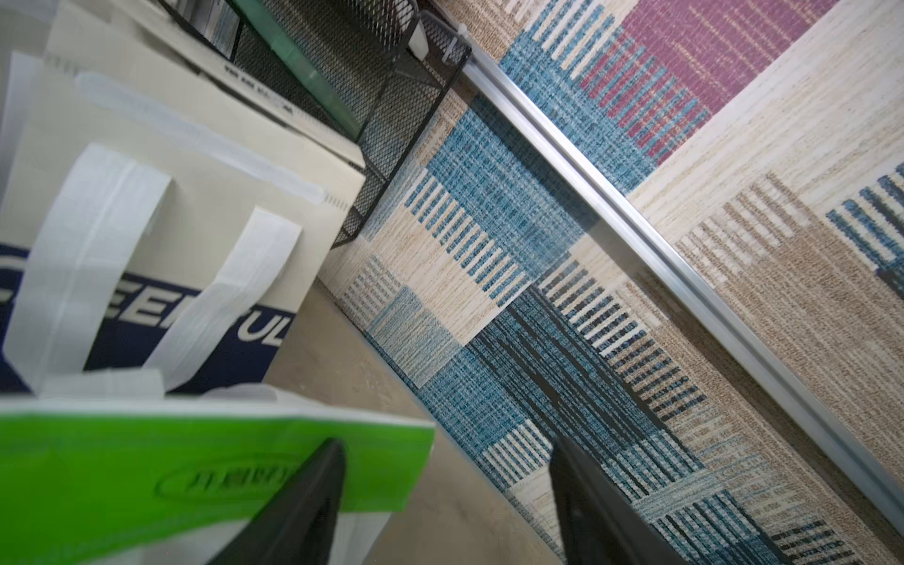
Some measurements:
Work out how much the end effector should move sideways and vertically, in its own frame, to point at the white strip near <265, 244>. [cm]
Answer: left by 9.6 centimetres; up by 2.9 centimetres
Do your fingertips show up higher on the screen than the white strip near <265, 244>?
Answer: no
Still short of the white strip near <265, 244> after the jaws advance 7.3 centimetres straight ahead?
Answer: yes
